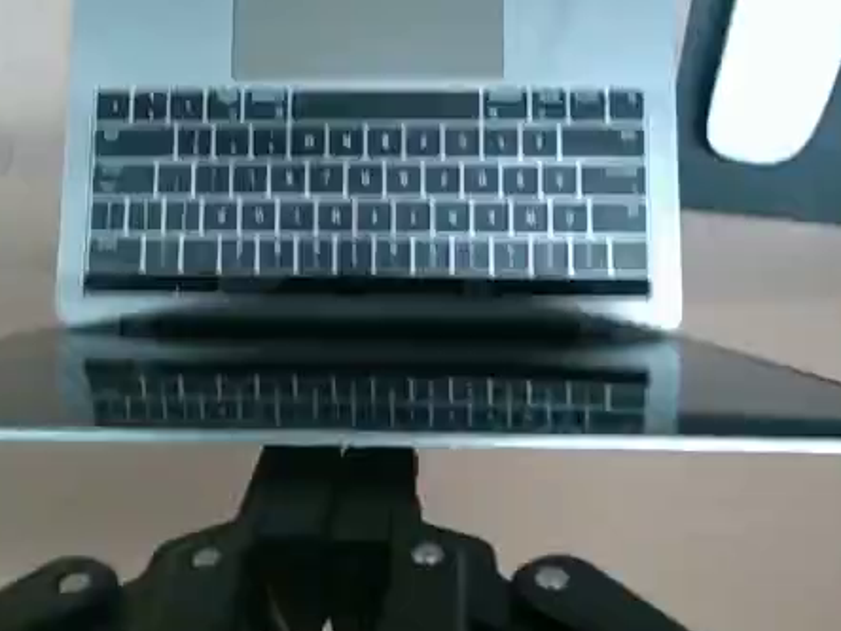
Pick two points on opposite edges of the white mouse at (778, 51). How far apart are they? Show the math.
Actual size ~ 6.0 cm
Edge pixels: (725, 38), (839, 66)
Size in pixels = sqrt((839 - 725)**2 + (66 - 38)**2) = 117 px
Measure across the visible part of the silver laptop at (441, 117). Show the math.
Actual size ~ 30.0 cm
Edge pixels: (68, 116), (672, 119)
Size in pixels = sqrt((672 - 68)**2 + (119 - 116)**2) = 604 px
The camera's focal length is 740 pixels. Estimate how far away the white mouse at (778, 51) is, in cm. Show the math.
Distance = focal length * actual size / size in pixels = 740 * 6.0 / 117 = 37.9 cm
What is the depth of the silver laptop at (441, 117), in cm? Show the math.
Distance = focal length * actual size / size in pixels = 740 * 30.0 / 604 = 36.8 cm
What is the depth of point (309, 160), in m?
0.361
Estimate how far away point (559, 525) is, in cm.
48.1
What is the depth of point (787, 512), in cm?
46.5
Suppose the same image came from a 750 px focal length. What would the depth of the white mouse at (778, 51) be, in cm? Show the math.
Distance = focal length * actual size / size in pixels = 750 * 6.0 / 117 = 38.5 cm
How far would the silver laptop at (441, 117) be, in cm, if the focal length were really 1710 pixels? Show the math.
Distance = focal length * actual size / size in pixels = 1710 * 30.0 / 604 = 84.9 cm
